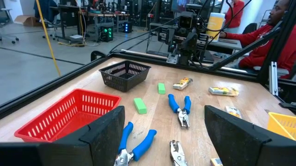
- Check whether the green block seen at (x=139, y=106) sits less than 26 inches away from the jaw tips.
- Yes.
